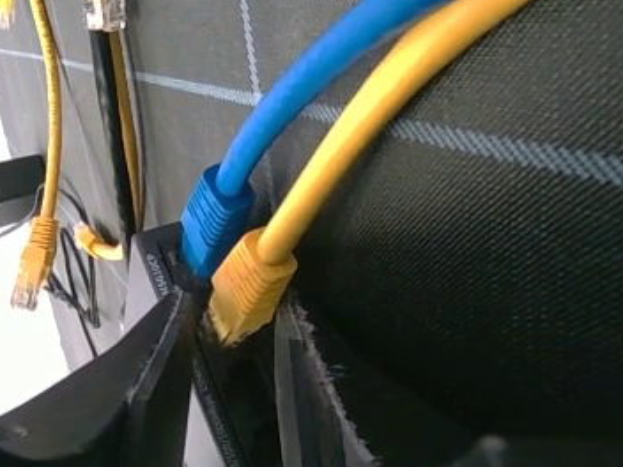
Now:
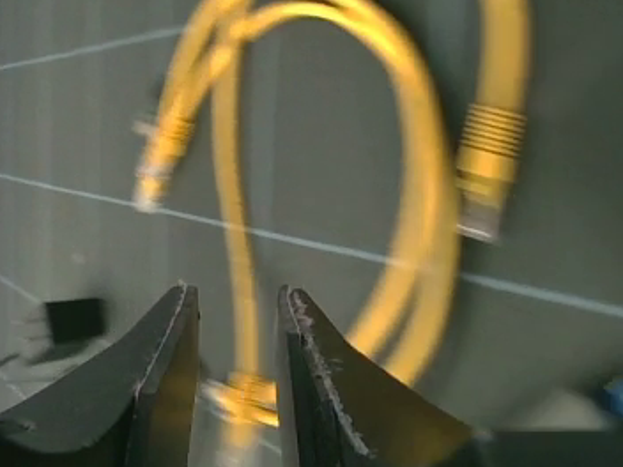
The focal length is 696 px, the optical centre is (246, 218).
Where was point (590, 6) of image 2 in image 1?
out of view
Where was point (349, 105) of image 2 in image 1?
out of view
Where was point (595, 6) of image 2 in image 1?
out of view
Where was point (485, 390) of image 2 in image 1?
[168, 200]
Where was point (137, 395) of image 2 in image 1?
on the gripper
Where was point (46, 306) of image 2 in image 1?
out of view
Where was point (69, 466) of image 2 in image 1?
on the gripper
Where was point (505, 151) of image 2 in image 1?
out of view
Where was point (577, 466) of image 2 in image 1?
on the gripper
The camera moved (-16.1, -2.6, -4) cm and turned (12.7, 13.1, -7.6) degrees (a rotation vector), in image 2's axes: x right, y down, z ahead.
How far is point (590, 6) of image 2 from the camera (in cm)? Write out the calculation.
Match in image 1: out of view, so can't triangulate
Depth ≈ 20.9 cm
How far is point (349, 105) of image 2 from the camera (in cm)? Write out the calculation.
Match in image 1: out of view, so can't triangulate
Depth ≈ 29.4 cm
